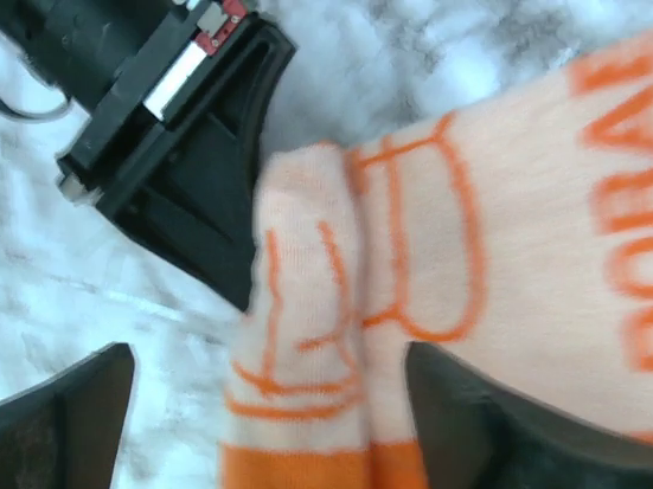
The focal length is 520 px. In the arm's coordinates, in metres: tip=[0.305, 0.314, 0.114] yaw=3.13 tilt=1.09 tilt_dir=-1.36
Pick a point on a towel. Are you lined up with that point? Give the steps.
Towel: at (550, 233)
Where the gripper would land, going straight down: (343, 357)
Gap right in the image: about 0.082 m
Gap up in the image: about 0.046 m
Image right, in the arm's axes = (cos(yaw), sin(yaw)) = (cos(3.13), sin(3.13)) = (-1.000, 0.012)
Image up, in the arm's axes = (-sin(yaw), cos(yaw)) = (-0.012, -1.000)
Move = gap right * image right + gap up * image up = 0.082 * (-1.000, 0.012) + 0.046 * (-0.012, -1.000) = (-0.083, -0.045) m
Goal = tip + move = (0.305, 0.314) + (-0.083, -0.045) = (0.222, 0.269) m
Length of the move = sqrt((-0.083)^2 + (-0.045)^2) = 0.094 m
Lined up (within 0.02 m)? 0.094 >= 0.02, so no
